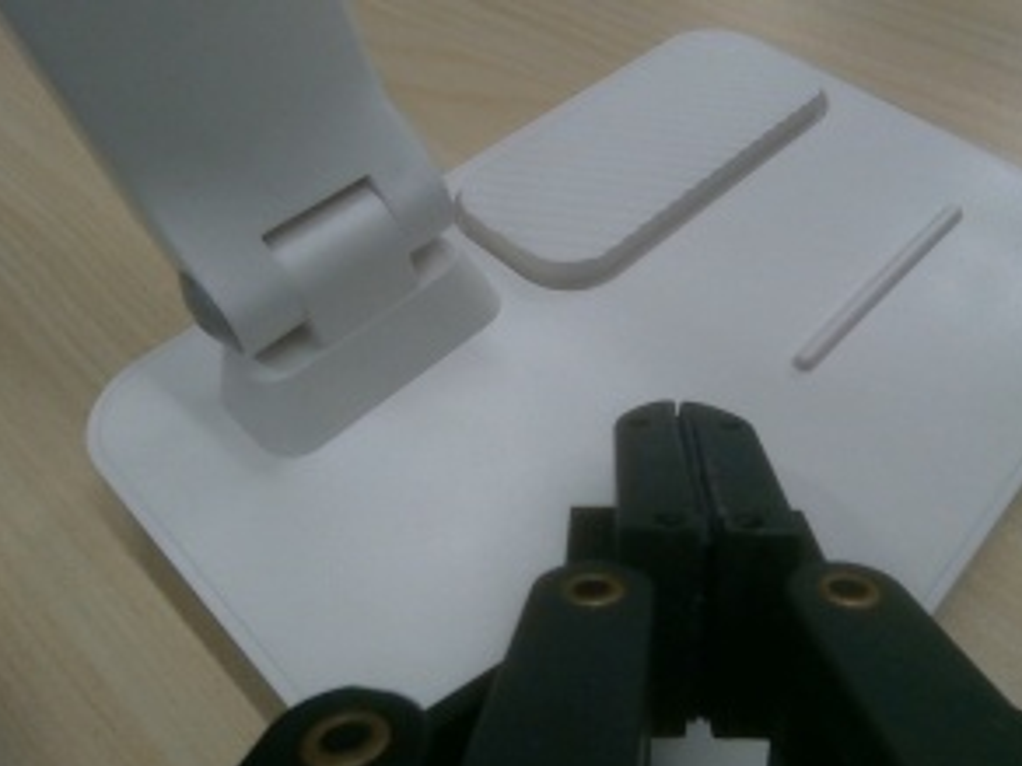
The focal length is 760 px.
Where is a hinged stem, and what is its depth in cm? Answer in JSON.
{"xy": [323, 299], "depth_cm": 11.1}
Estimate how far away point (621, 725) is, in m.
0.05
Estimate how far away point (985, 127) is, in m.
0.20
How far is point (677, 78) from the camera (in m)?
0.17
